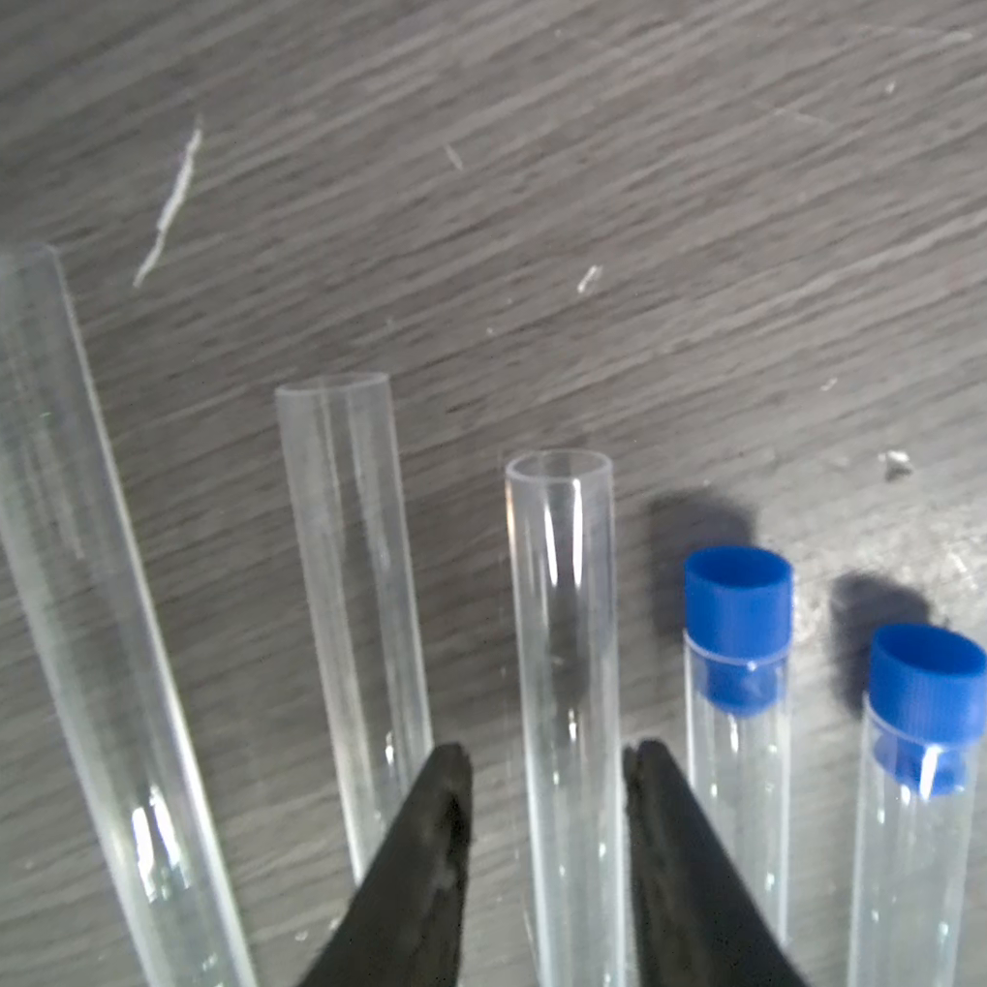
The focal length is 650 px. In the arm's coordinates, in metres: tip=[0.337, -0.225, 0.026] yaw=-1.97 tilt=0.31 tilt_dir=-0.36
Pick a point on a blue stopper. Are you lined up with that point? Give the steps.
Blue stopper: pixel (736, 587)
Spot straight below the gripper: (529, 734)
Gap right in the image ≈ 0.028 m
Gap up in the image ≈ 0.029 m
Image right, in the arm's axes = (cos(yaw), sin(yaw)) = (cos(-1.97), sin(-1.97)) = (-0.389, -0.921)
Image up, in the arm's axes = (-sin(yaw), cos(yaw)) = (0.921, -0.389)
Move = gap right × image right + gap up × image up = 0.028 × (-0.389, -0.921) + 0.029 × (0.921, -0.389) = (0.016, -0.037) m
Target = tip + move = (0.337, -0.225) + (0.016, -0.037) = (0.353, -0.262) m
Distance to move = √(0.016² + (-0.037)²) = 0.040 m
Lined up (within 0.02 m)? 0.040 ≥ 0.02, so no
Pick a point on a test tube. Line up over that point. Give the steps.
Test tube: pixel (930, 667)
Spot straight below the gripper: (529, 734)
Gap right in the image ≈ 0.056 m
Gap up in the image ≈ 0.018 m
Image right, in the arm's axes = (cos(yaw), sin(yaw)) = (cos(-1.97), sin(-1.97)) = (-0.389, -0.921)
Image up, in the arm's axes = (-sin(yaw), cos(yaw)) = (0.921, -0.389)
Move = gap right × image right + gap up × image up = 0.056 × (-0.389, -0.921) + 0.018 × (0.921, -0.389) = (-0.005, -0.059) m
Target = tip + move = (0.337, -0.225) + (-0.005, -0.059) = (0.332, -0.284) m
Distance to move = √((-0.005)² + (-0.059)²) = 0.059 m
Lined up already (within 0.02 m)? 0.059 ≥ 0.02, so no
